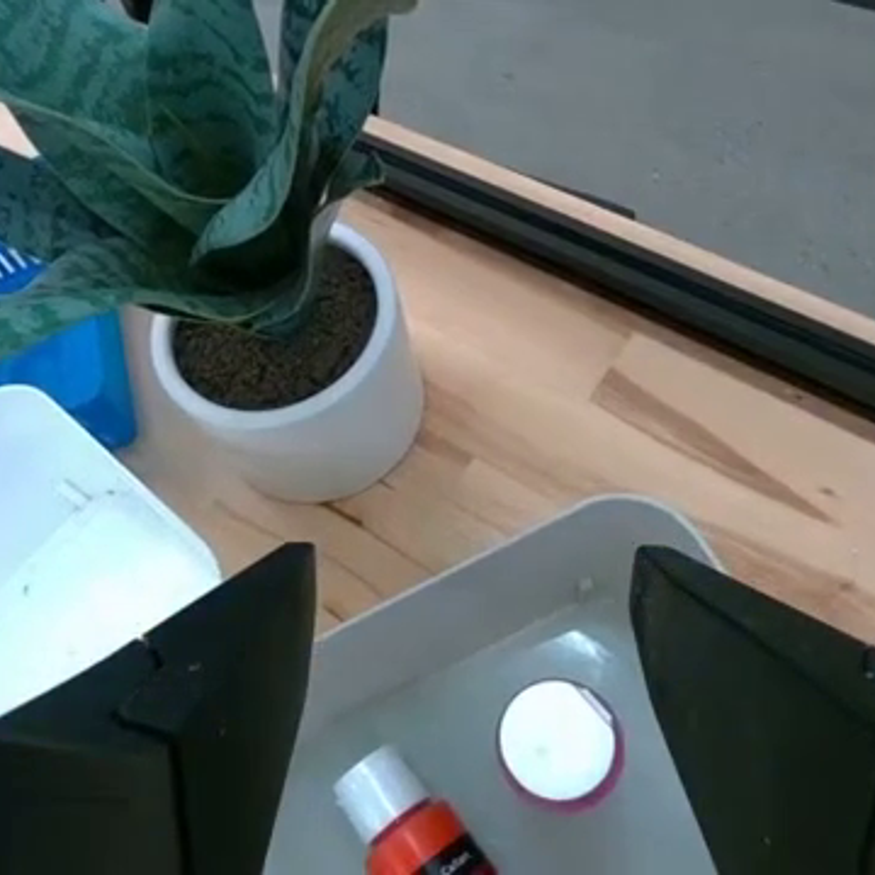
Measured horizontally, which is nearer the left border of the photo: the white cap at (382, 791) or the potted plant? Answer in JSON.
Answer: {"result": "the potted plant"}
Suppose a grasp at the current spot misses the potted plant. Seen from the camera, which side of the empty grasp is the potted plant on, right or left? Answer in JSON.
Answer: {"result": "left"}
